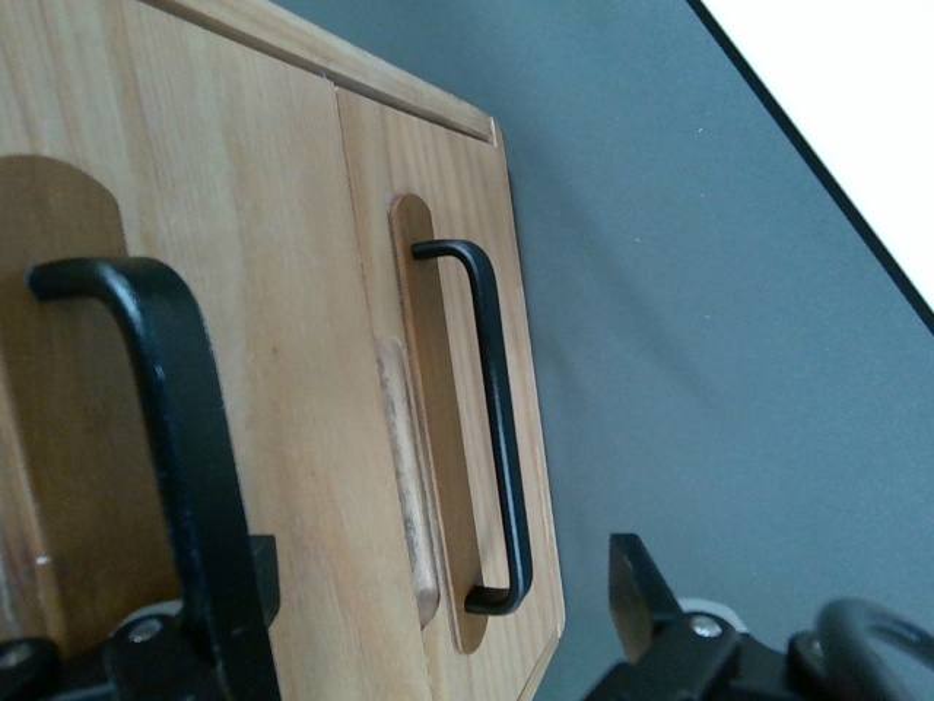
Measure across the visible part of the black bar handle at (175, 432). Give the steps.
Actual size ≈ 7.8 cm
Opposite edges: (96, 259), (266, 629)
Apparent size = √((266 - 96)² + (629 - 259)²) = 407 px
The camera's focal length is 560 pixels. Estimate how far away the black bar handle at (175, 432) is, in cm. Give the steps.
Depth = focal length × actual size / apparent size = 560 × 7.8 / 407 = 10.7 cm
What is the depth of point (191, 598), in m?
0.101
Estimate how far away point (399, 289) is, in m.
0.233
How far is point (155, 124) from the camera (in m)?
0.136
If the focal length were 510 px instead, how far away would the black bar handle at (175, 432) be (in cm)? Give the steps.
Depth = focal length × actual size / apparent size = 510 × 7.8 / 407 = 9.8 cm
